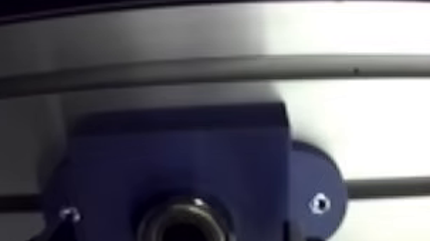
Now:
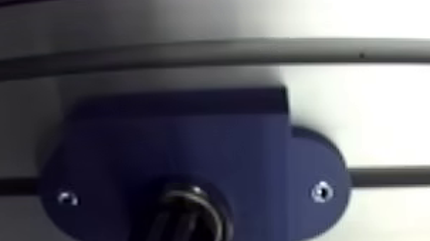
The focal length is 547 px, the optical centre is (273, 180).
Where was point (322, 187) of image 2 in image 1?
[320, 199]
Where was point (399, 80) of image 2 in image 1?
[392, 94]
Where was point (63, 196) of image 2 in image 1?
[65, 212]
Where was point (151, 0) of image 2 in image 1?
[150, 20]
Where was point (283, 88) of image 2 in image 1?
[282, 104]
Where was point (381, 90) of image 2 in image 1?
[375, 104]
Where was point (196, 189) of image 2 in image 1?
[198, 202]
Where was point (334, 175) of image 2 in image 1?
[331, 187]
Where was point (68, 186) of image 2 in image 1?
[71, 203]
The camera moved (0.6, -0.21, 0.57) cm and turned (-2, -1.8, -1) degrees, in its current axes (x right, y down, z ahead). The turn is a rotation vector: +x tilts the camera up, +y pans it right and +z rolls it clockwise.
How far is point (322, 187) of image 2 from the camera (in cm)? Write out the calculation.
Same point in image 1: (320, 199)
Lens distortion: small
Corrected for the turn = (320, 199) rotated by (2, 1.8, 1) degrees = (337, 181)
Disparity in x = 337 − 322 = 15 px
Pixels from centre = 337 − 273 = 64 px
Depth = (focal length × move right − pixels from centre × move ahead) ÷ disparity = (547 × 0.6 − 64 × 0.57) ÷ 15 = (328.2 − 36.48) ÷ 15 = 291.72 ÷ 15 = 19.4 cm
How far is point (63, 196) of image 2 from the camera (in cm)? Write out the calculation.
Same point in image 1: (65, 212)
Lens distortion: too large to triangulate
Depth ≈ 20.0 cm
